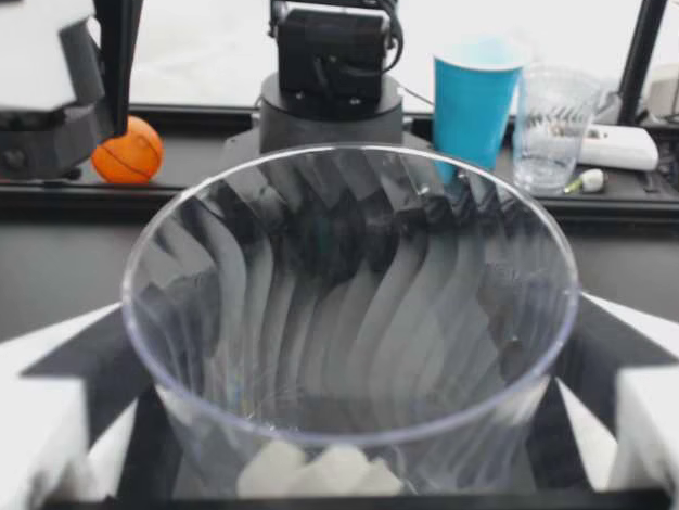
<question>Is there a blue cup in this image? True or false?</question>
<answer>True</answer>
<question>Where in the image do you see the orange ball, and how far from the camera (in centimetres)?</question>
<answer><128, 150>, 60 cm</answer>
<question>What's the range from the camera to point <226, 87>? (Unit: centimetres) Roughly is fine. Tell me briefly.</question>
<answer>85 cm, roughly.</answer>
